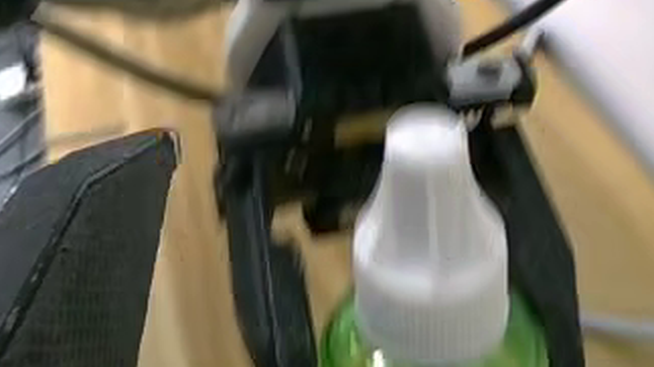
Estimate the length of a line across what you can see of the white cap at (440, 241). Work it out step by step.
Actual span ≈ 2.5 cm
Endpoints: (353, 241), (505, 241)
Apparent span = 505 - 353 = 152 px
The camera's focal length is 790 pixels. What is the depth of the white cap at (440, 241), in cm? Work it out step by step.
Distance from the camera = focal length * actual span / apparent span = 790 * 2.5 / 152 = 13.0 cm
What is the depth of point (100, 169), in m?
0.08
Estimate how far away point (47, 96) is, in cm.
49.4
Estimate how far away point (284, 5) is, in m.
0.18
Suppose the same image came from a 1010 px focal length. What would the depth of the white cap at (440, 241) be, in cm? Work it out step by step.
Distance from the camera = focal length * actual span / apparent span = 1010 * 2.5 / 152 = 16.6 cm
